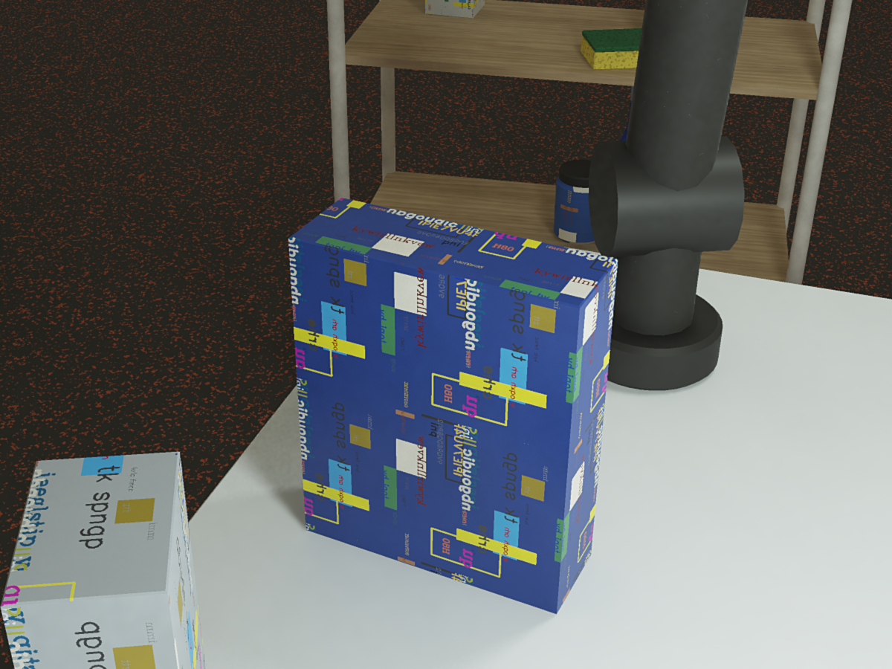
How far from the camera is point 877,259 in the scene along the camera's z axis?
2.39 m

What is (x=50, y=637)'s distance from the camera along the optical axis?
1.650 ft

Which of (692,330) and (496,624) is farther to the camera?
(692,330)

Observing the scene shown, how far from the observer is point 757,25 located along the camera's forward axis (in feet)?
5.70

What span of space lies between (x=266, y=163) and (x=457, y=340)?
84.89 inches

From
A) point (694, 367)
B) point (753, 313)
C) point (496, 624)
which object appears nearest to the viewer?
point (496, 624)

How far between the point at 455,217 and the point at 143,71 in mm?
1637

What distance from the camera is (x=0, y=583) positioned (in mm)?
1609

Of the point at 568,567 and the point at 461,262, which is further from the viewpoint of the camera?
the point at 568,567

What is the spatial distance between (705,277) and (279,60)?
2431 mm

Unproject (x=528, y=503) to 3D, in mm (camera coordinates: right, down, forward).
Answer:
(44, 90, 679)

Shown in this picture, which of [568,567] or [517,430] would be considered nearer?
[517,430]

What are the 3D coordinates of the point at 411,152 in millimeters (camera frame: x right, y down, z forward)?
(-76, -398, 2792)

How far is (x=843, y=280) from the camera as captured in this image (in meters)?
2.31

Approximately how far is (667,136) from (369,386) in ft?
0.88

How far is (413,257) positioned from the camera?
0.65 meters

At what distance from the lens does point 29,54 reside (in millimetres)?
3313

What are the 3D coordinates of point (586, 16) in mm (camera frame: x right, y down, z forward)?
(195, -440, 1764)

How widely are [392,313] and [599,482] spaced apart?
0.22m

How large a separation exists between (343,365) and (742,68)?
1056 mm

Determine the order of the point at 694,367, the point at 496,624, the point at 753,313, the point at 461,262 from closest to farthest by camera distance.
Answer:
the point at 461,262
the point at 496,624
the point at 694,367
the point at 753,313

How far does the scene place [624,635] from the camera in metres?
0.70

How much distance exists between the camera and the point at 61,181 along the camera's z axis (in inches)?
104.18
